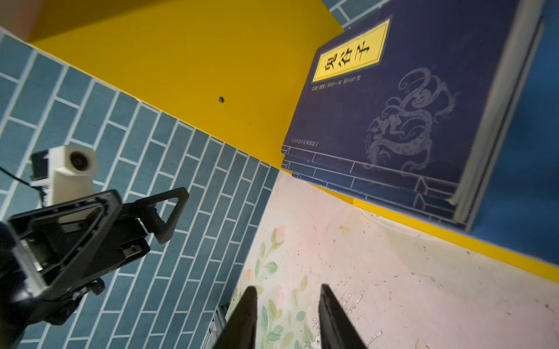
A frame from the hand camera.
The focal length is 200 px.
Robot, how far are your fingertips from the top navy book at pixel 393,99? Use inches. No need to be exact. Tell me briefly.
roughly 6 inches
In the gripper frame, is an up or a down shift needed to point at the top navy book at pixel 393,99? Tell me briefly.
The gripper should go up.
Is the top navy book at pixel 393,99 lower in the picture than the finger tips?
No.
